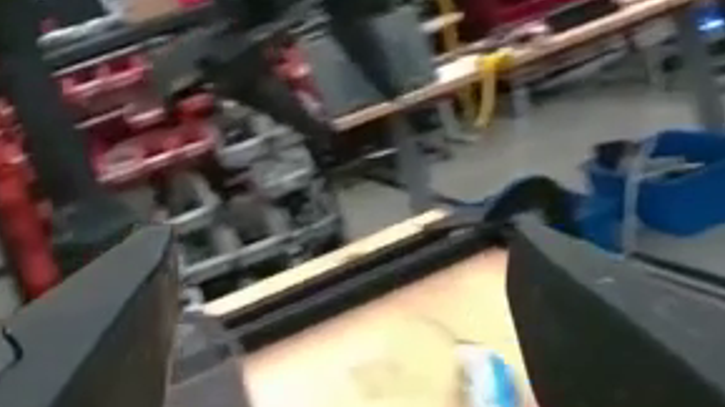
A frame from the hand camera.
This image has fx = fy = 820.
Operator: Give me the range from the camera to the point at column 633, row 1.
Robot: 276.3 centimetres
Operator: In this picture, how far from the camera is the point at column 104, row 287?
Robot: 8.1 centimetres
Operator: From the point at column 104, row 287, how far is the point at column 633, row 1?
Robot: 291.6 centimetres
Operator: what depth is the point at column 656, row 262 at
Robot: 267.6 centimetres
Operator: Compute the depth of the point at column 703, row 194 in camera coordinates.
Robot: 278.4 centimetres
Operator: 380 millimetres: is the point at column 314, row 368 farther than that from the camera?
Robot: yep
